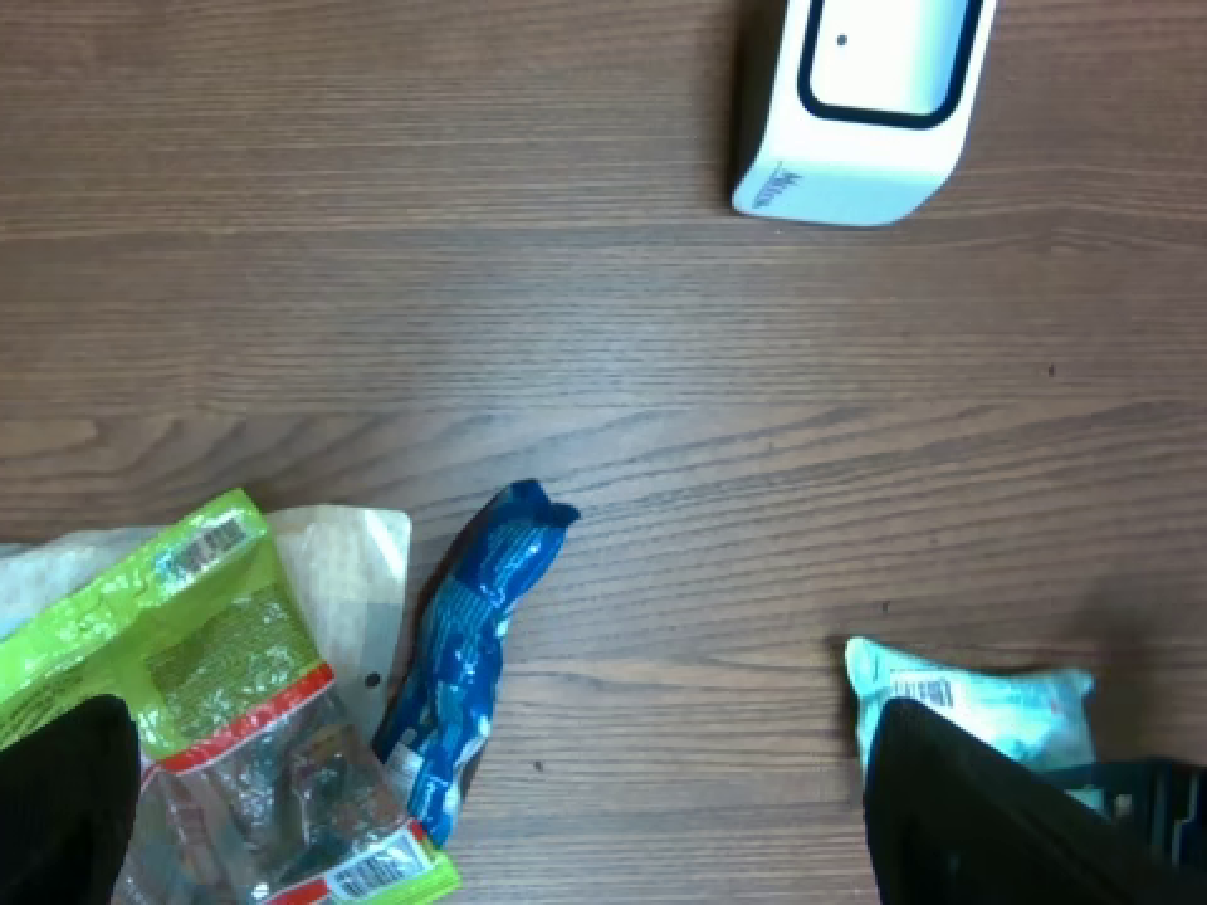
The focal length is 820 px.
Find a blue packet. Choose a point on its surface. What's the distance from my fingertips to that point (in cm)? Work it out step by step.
Where the fingertips would meet: at (482, 744), depth ≈ 9.5 cm
Blue packet: at (441, 720), depth ≈ 34.9 cm
Ahead = object depth - fingertip depth = 34.9 - 9.5 = 25.4 cm
Right of the fingertips ≈ -2.0 cm
Down from the fingertips ≈ 7.9 cm
Distance = sqrt(ahead^2 + right^2 + down^2) = sqrt(25.4^2 + (-2.0)^2 + 7.9^2) = 26.7 cm
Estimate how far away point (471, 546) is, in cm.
36.2
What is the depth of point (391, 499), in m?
0.394
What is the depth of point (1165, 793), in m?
0.307
